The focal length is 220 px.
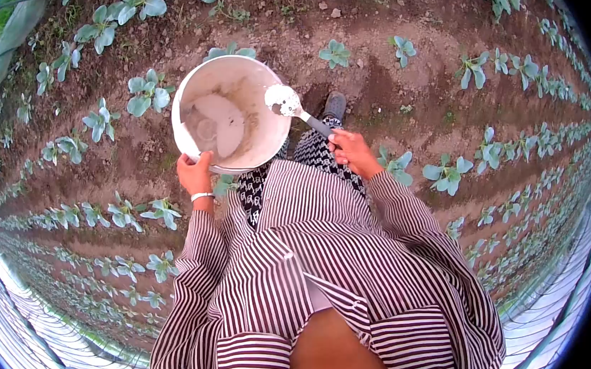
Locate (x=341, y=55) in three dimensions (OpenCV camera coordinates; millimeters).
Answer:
(218, -578, 851)

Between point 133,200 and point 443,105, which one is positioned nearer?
point 443,105

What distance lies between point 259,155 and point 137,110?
28.23 inches

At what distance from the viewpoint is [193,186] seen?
0.413m

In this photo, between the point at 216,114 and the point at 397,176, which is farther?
the point at 397,176

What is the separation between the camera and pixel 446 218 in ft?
4.683

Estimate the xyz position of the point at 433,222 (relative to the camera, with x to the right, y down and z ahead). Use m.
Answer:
(0.266, 0.075, 0.355)

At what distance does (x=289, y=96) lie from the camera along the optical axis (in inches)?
20.23

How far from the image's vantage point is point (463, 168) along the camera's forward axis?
107.2cm

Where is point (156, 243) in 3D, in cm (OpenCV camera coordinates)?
(-116.4, 51.5, 152.7)

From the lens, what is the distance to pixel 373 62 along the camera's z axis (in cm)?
94.5

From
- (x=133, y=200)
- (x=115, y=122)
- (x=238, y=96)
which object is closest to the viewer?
(x=238, y=96)

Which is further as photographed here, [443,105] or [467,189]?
[467,189]

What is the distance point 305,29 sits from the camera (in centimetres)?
89.6

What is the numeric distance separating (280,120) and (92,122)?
3.807 ft

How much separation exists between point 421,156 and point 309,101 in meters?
0.765

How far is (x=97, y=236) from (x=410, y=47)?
9.525 ft

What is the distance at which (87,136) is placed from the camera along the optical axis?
3.164 feet

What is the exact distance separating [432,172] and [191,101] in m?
1.320

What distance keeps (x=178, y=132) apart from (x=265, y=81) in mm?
286

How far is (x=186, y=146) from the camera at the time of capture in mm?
448

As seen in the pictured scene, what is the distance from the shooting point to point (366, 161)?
1.447 ft

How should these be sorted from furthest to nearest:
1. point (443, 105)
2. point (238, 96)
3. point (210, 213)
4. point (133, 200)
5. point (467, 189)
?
1. point (467, 189)
2. point (133, 200)
3. point (443, 105)
4. point (238, 96)
5. point (210, 213)
